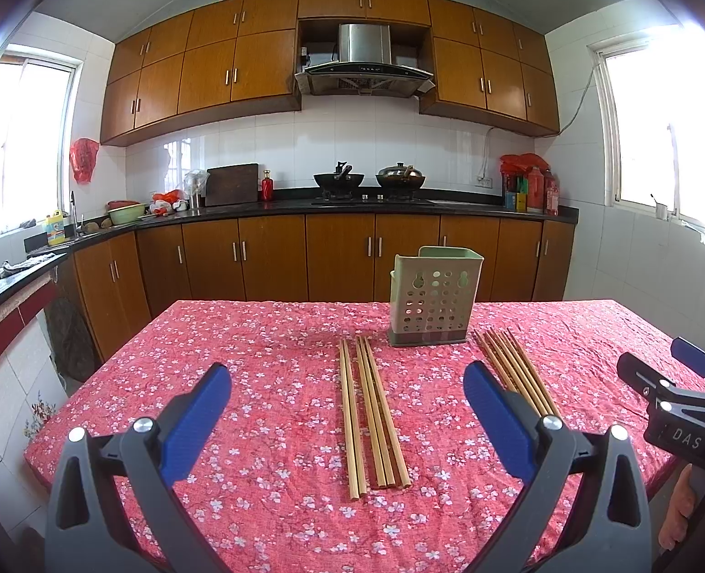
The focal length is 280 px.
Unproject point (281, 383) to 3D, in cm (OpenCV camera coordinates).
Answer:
(-8.9, 12.2, 32.9)

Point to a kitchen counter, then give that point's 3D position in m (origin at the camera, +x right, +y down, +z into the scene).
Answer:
(303,207), at (-0.257, -0.417, 1.433)

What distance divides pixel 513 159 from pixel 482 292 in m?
1.149

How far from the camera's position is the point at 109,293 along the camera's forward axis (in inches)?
44.43

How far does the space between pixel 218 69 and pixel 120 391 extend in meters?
1.915

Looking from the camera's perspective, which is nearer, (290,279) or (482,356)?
(482,356)

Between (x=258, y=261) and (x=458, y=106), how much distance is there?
1.639m

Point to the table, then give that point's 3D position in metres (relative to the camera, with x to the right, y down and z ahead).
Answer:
[259,337], at (-0.152, 0.083, 0.435)

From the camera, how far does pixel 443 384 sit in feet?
1.073

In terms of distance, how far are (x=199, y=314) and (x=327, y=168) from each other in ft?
5.440

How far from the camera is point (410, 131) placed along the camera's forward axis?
1833mm

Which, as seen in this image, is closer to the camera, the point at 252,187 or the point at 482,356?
the point at 482,356

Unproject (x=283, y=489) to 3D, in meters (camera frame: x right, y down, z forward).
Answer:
(-0.058, 0.173, 0.188)

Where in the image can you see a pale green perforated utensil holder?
(431,298)

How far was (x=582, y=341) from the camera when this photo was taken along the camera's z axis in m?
0.398

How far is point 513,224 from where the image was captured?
5.041 feet

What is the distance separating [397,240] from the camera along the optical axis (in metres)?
1.530

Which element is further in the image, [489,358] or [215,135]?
[215,135]

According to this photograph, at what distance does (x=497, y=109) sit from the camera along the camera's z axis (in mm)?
1461

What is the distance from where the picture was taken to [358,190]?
1686 millimetres
